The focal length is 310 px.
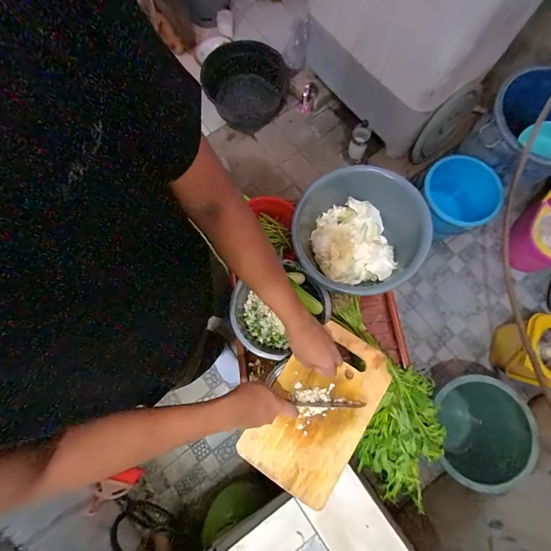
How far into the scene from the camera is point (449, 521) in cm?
97.0

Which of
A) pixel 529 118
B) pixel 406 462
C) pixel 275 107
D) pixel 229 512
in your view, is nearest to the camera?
pixel 406 462

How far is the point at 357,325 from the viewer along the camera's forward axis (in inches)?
29.51

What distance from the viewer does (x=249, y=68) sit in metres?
1.70

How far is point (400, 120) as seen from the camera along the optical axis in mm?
1360

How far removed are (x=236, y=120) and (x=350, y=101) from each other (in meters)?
0.70

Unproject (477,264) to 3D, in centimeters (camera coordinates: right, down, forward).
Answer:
(95.0, -5.0, 146.4)

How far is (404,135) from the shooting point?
4.598 feet

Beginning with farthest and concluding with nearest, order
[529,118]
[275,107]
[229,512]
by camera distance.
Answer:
[275,107] > [529,118] > [229,512]

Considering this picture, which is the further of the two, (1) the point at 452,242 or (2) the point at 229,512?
(1) the point at 452,242

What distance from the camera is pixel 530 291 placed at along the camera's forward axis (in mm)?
1435

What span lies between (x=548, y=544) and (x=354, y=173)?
101.8cm

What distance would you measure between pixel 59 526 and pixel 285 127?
6.488ft

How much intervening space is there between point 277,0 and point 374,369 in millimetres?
2031

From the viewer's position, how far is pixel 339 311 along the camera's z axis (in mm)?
762

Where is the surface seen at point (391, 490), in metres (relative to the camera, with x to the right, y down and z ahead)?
(0.258, 0.477, 0.691)

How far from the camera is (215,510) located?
1.17 metres

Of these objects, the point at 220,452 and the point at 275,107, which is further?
the point at 275,107

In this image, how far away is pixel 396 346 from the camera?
79.9 centimetres

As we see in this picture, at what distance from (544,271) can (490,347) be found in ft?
1.47

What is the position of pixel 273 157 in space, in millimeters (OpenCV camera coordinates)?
(-15, -715, 1880)

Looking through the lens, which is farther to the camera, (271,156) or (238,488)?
(271,156)

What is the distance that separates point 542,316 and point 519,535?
71.3cm
